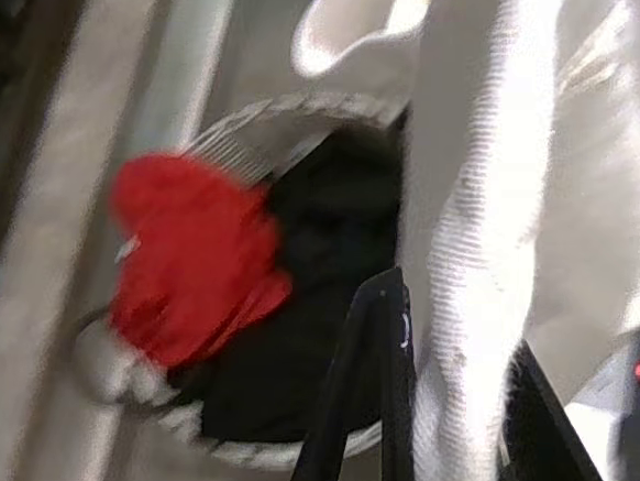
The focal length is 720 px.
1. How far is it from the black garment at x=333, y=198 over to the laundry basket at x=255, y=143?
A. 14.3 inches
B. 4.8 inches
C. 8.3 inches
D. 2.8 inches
B
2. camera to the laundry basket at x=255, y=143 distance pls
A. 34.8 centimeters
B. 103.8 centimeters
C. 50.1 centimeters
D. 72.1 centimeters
D
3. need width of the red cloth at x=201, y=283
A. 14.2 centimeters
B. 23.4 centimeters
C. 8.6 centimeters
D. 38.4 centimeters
A
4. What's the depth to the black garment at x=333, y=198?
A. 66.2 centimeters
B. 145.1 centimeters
A
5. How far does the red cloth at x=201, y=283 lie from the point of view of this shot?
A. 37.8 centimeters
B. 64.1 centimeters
B
